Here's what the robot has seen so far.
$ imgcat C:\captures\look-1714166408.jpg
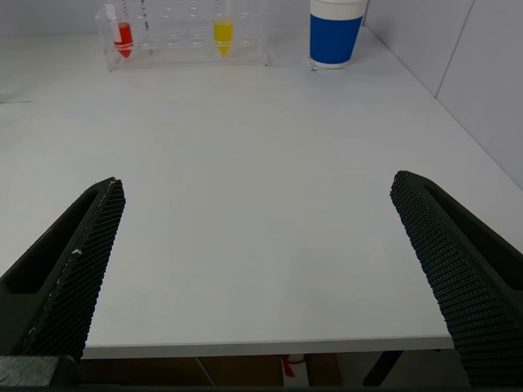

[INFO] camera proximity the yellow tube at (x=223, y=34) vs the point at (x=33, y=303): the point at (x=33, y=303)
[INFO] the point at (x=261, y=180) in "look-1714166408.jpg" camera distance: 32.7 centimeters
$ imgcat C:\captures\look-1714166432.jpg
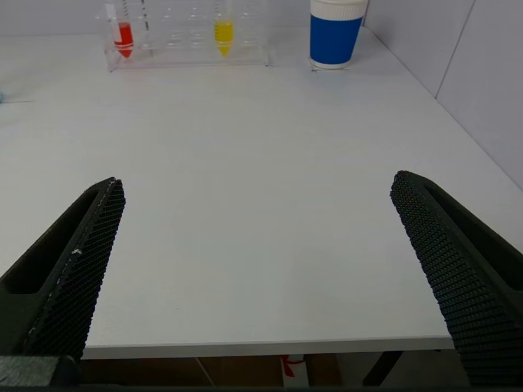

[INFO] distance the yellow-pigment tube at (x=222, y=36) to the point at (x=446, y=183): 35.2 centimeters
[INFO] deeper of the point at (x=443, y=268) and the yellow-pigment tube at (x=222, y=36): the yellow-pigment tube at (x=222, y=36)
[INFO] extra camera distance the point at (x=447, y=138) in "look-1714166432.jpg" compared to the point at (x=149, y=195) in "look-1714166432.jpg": 8.2 centimeters
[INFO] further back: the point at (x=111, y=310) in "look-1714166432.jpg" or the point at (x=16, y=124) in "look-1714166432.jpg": the point at (x=16, y=124) in "look-1714166432.jpg"
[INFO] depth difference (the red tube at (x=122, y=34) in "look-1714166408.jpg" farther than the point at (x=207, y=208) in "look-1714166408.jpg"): 18.6 centimeters
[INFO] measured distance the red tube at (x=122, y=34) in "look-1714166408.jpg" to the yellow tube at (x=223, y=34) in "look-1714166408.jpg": 14.1 centimeters
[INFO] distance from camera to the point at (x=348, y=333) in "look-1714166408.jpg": 22.1 centimeters
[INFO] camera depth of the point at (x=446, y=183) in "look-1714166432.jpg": 33.2 centimeters
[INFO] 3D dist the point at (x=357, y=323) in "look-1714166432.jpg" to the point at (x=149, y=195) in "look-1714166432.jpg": 19.5 centimeters
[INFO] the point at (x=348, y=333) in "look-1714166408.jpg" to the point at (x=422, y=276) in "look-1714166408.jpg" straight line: 7.3 centimeters
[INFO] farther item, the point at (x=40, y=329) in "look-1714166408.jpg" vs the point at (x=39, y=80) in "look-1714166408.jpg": the point at (x=39, y=80) in "look-1714166408.jpg"
